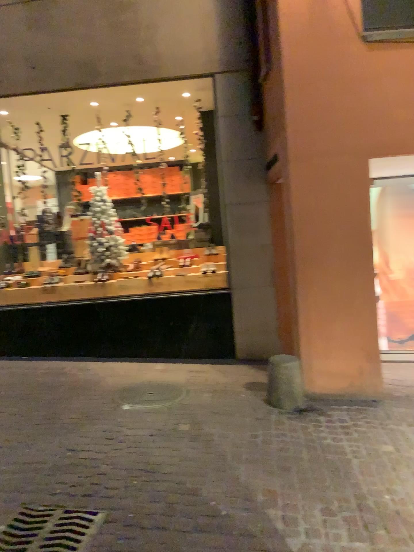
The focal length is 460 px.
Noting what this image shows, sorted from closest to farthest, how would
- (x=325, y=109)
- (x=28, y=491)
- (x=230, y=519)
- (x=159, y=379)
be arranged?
(x=230, y=519) < (x=28, y=491) < (x=325, y=109) < (x=159, y=379)

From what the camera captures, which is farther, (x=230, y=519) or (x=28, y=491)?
(x=28, y=491)

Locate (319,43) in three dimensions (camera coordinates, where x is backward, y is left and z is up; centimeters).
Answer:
(-407, -101, 202)

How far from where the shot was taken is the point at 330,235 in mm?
4152

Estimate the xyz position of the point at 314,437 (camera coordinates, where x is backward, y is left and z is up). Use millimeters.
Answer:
(-3369, -801, -1236)

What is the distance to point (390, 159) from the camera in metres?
4.10

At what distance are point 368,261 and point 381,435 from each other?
4.99 ft

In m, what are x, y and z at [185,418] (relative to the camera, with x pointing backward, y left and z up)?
(-3.72, 0.17, -1.21)

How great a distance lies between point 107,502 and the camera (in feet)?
8.36

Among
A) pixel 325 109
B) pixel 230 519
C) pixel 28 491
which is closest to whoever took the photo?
pixel 230 519

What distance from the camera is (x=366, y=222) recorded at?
4.14 m

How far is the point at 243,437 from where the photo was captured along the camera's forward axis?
336 cm

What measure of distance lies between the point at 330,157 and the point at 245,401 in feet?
7.62

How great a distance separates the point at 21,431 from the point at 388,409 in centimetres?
298

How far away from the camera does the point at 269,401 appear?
4.11 meters

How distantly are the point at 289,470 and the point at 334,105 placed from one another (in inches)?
120

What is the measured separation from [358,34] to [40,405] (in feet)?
14.0

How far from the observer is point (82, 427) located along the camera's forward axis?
11.6 ft

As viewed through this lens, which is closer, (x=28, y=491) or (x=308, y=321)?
(x=28, y=491)

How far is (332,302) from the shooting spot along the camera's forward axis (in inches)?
165

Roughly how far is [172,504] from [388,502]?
1.21 meters

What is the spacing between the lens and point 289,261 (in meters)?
4.25
